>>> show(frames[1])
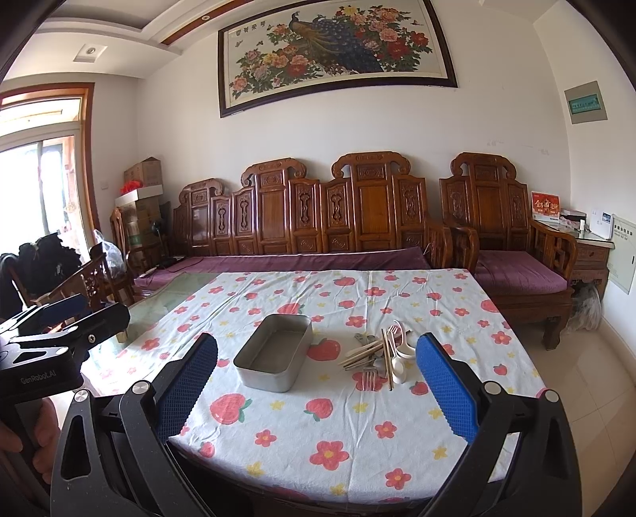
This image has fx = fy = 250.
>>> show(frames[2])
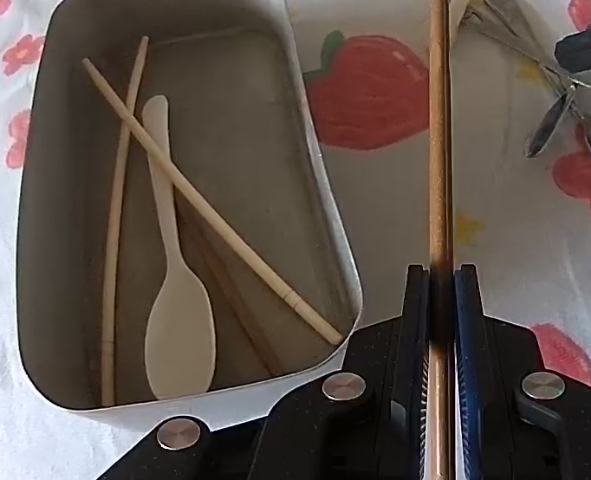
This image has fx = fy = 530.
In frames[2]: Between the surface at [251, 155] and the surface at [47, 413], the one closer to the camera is the surface at [47, 413].
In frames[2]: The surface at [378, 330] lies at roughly 0.104 metres from the camera.
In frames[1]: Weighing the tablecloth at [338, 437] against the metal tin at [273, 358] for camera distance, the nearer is the tablecloth.
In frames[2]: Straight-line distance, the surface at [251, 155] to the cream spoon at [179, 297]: 0.079 metres.
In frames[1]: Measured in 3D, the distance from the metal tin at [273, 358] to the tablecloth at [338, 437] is 0.252 metres.
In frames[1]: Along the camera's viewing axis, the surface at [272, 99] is 1.479 metres out.
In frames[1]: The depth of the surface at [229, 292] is 0.899 metres.
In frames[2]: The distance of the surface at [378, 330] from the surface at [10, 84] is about 0.294 metres.
